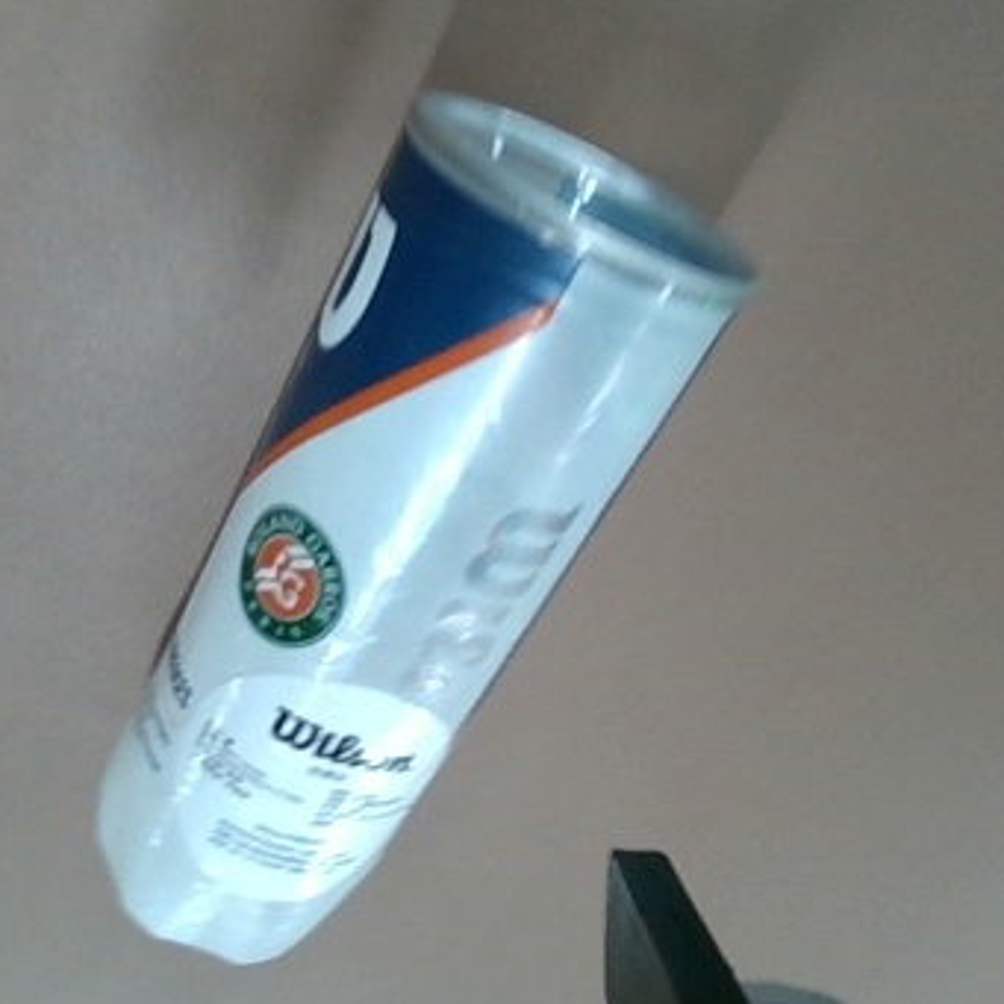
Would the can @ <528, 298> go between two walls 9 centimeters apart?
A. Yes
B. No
A
